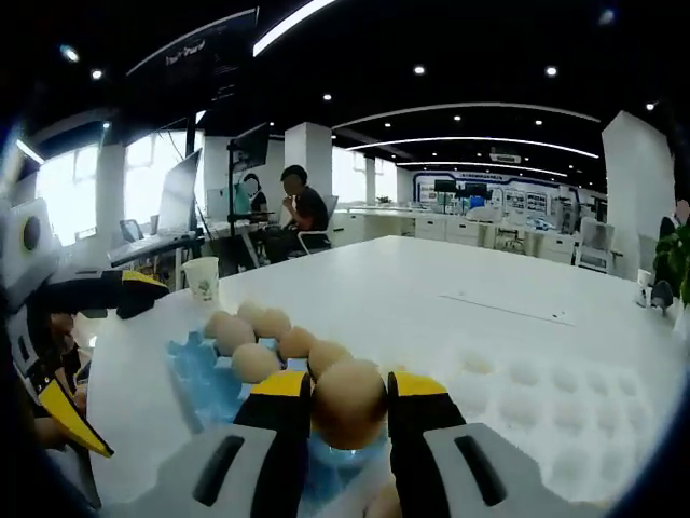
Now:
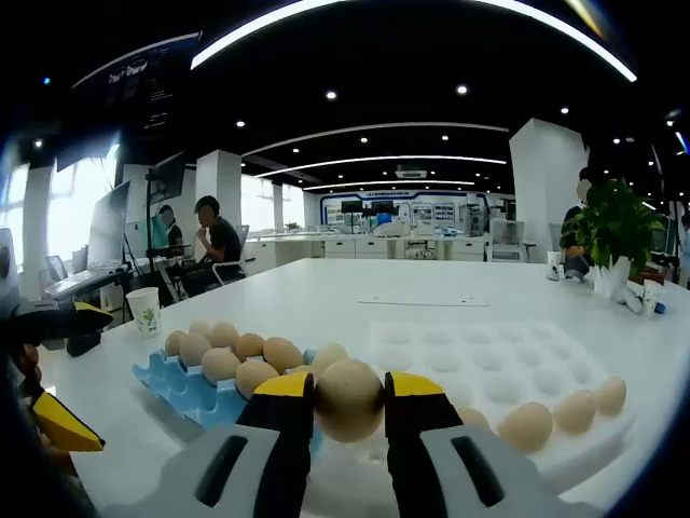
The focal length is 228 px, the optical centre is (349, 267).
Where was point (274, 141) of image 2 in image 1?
[364, 115]
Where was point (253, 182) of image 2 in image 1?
[345, 155]
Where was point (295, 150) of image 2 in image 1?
[387, 125]
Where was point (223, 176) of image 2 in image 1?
[313, 147]
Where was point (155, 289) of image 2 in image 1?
[215, 260]
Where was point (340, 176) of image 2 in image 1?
[433, 153]
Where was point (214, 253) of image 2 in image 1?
[300, 220]
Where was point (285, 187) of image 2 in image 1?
[378, 161]
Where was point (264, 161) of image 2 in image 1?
[356, 134]
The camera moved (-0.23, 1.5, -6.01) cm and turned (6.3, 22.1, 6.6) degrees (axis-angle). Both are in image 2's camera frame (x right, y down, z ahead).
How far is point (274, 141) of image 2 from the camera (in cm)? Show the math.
Same point in image 1: (364, 115)
Lens distortion: too large to triangulate
Depth ≈ 394.1 cm
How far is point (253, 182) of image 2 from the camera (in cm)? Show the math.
Same point in image 1: (345, 155)
Lens distortion: too large to triangulate
Depth ≈ 557.5 cm
